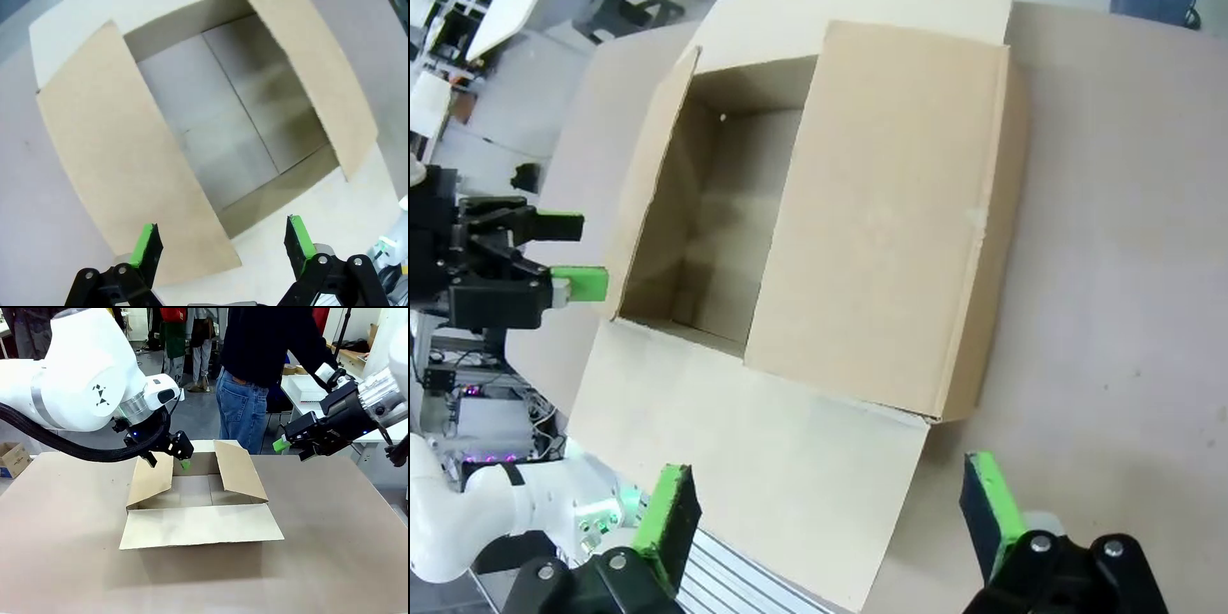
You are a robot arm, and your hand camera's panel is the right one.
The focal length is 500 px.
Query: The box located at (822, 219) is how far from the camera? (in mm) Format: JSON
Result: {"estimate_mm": 299}
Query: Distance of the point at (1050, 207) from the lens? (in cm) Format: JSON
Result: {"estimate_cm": 36}
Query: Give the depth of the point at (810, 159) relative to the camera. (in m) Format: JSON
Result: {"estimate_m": 0.30}
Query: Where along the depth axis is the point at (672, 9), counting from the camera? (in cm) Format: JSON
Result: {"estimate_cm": 211}
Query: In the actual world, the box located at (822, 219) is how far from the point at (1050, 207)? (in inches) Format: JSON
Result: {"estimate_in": 7}
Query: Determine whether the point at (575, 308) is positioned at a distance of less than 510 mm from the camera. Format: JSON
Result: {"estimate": false}
